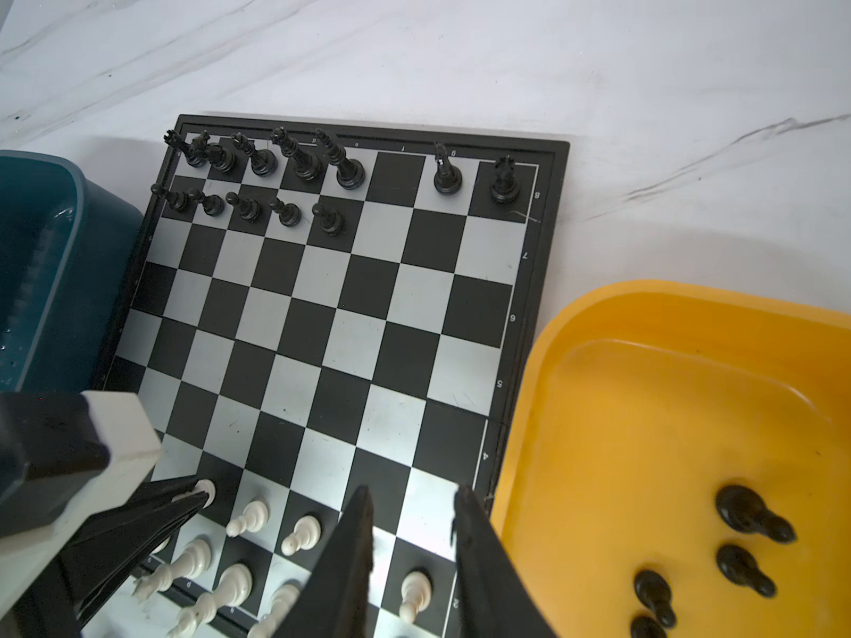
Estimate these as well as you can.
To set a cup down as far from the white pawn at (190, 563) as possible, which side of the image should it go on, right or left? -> Right
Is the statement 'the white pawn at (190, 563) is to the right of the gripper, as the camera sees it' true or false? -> False
